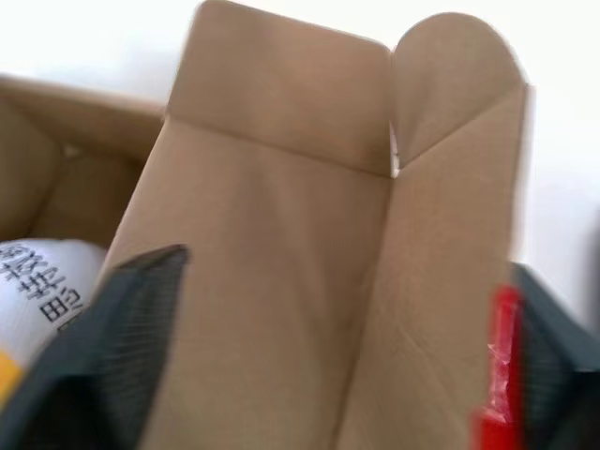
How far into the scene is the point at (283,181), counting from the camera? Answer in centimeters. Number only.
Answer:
14.4
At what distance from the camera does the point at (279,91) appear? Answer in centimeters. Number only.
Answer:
13.8
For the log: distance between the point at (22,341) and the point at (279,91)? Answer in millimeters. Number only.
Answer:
127
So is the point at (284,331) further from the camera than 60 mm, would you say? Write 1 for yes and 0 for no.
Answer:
1
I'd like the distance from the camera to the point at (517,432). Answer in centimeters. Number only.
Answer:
7.1
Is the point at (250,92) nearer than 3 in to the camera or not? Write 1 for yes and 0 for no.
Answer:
0
